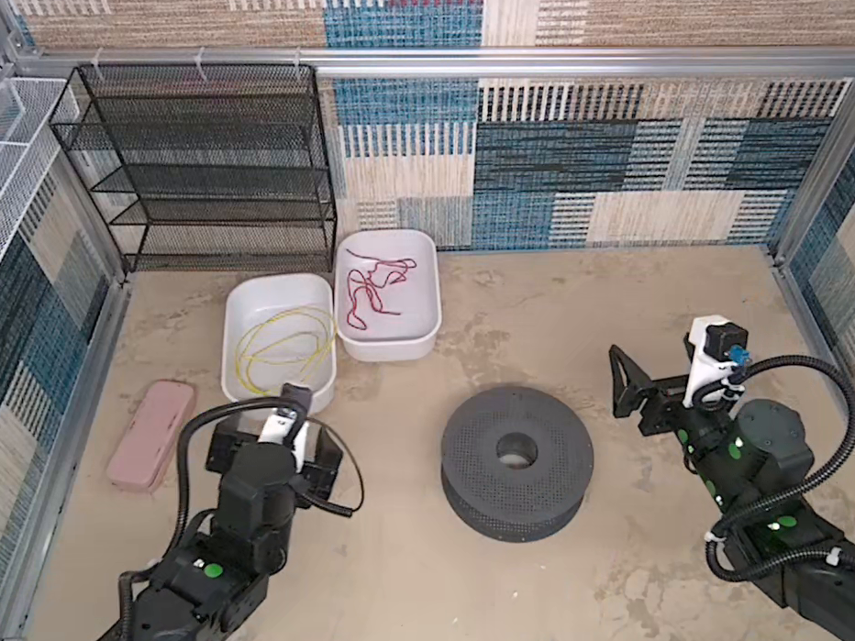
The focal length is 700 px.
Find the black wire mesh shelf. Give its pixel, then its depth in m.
(191, 167), 1.122 m
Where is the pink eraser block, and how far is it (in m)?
(161, 415), 0.997 m
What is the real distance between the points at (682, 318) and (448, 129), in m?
0.493
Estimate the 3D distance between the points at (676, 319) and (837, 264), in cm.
27.4
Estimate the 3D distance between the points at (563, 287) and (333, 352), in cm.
42.4
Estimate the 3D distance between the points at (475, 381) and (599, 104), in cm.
46.4
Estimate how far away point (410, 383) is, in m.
1.054
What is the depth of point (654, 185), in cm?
119.0
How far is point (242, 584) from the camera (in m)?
0.594
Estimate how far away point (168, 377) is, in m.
1.078
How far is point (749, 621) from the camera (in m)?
0.837
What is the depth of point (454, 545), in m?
0.906
